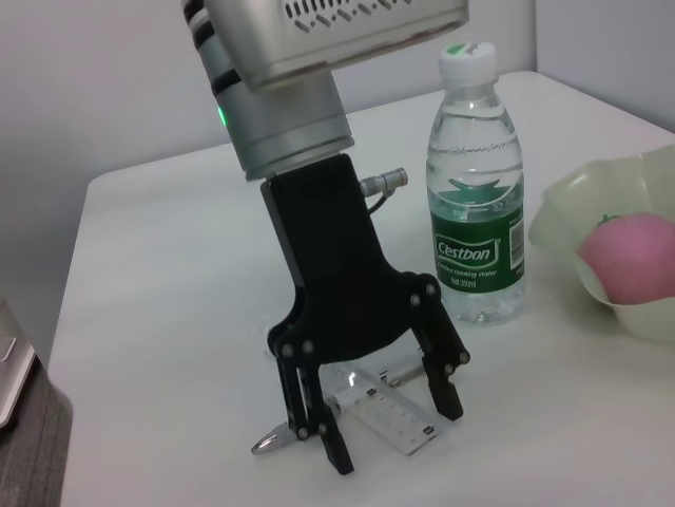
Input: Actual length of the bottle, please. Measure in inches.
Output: 7.0 in
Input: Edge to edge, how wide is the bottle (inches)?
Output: 2.3 in
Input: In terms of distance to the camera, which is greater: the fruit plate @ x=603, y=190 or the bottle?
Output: the fruit plate
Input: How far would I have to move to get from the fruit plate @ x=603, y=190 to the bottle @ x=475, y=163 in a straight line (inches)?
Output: 6.1 in
